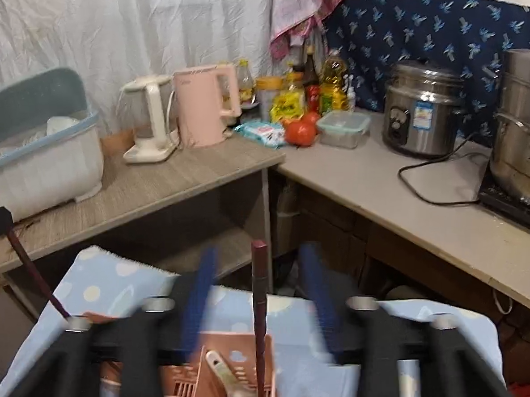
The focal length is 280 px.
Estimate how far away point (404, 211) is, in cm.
51.9
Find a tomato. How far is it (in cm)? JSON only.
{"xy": [298, 132], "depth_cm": 81.6}
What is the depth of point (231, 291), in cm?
39.4
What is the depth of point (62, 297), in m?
0.371
